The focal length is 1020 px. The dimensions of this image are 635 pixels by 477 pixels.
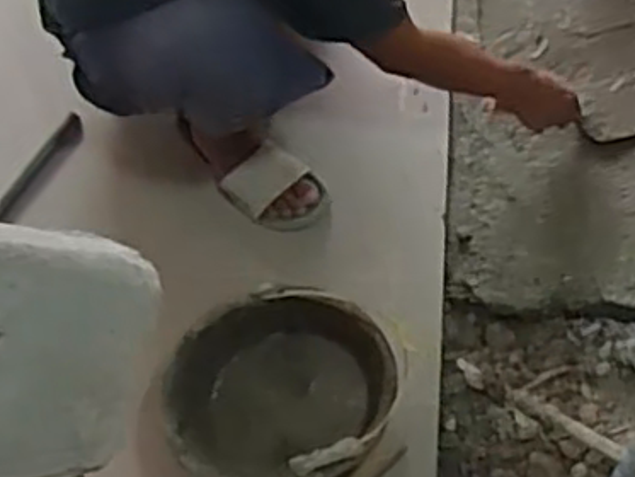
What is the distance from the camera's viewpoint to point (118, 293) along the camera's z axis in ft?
2.97

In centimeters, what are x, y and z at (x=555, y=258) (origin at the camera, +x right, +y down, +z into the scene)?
(34.0, 2.8, 142.9)

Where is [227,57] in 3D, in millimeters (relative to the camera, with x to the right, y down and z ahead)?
(-104, -214, 1243)

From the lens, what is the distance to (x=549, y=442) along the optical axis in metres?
1.38

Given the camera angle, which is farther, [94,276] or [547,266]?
[547,266]

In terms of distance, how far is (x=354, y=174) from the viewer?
1.54m

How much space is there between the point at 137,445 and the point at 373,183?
0.50 meters

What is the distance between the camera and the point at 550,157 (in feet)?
4.90

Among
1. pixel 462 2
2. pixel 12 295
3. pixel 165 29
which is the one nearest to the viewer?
pixel 12 295

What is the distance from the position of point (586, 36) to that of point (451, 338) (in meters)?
0.52

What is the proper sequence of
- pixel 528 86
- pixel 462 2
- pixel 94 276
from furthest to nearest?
pixel 462 2 → pixel 528 86 → pixel 94 276

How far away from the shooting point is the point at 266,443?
1269 millimetres

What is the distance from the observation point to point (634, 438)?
1.35 m

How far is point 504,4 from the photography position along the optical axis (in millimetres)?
1597

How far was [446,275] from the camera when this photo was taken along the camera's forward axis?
145.3 centimetres

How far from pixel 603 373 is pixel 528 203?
0.884 ft

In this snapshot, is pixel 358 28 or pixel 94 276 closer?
pixel 94 276

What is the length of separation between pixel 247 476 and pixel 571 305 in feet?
1.68

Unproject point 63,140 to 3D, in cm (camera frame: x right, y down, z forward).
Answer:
(-37.7, -14.7, 161.5)

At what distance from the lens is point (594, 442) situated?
1.36 m

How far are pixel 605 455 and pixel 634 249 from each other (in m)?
0.29

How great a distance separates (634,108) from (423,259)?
394mm
